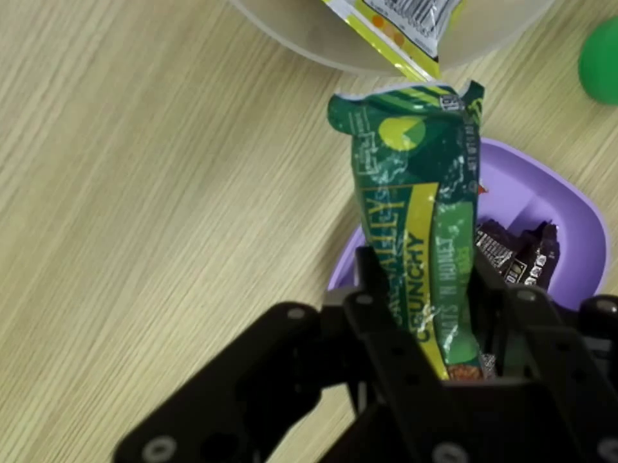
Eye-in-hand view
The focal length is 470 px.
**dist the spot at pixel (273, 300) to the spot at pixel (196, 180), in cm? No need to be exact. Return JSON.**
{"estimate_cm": 10}

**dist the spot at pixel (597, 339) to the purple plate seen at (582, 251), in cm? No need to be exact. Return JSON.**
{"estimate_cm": 26}

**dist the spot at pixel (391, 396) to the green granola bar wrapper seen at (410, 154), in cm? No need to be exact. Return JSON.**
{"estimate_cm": 8}

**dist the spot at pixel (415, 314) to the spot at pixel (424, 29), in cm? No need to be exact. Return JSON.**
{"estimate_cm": 12}

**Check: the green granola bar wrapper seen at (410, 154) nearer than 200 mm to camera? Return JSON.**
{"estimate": true}

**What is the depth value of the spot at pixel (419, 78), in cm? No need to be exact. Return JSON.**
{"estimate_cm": 21}

